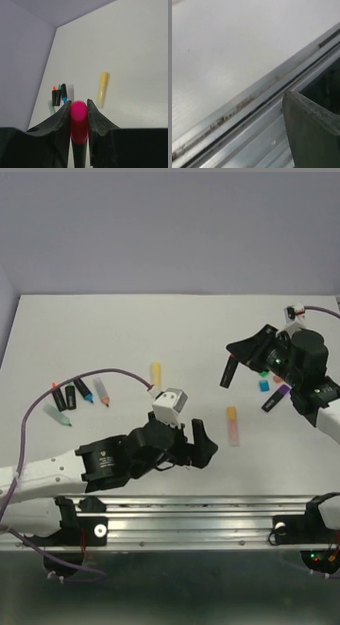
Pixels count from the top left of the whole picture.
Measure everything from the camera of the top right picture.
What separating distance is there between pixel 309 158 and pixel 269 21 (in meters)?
0.31

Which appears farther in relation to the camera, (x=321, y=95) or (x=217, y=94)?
(x=321, y=95)

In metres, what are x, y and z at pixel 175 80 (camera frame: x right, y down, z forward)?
(-0.090, -0.004, 0.311)

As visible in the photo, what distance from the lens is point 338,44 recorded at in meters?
0.51

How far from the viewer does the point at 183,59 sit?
319 mm

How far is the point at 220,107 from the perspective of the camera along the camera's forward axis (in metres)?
0.35

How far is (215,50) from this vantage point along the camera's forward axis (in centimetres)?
34.6

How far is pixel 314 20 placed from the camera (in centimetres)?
46.4

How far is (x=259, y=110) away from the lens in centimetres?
38.8

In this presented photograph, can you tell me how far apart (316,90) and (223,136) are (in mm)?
164

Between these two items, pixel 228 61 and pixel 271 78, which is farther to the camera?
pixel 271 78

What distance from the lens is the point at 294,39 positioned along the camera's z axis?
0.43 metres

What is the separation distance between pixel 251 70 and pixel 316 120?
0.28 m

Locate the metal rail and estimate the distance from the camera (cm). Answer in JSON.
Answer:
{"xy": [272, 128], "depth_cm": 39.7}

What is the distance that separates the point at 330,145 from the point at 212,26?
0.28 m

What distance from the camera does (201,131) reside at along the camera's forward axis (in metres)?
0.33

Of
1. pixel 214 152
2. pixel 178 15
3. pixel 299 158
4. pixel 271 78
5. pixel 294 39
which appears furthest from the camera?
pixel 294 39

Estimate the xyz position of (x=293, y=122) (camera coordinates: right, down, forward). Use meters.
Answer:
(0.017, 0.018, 0.138)
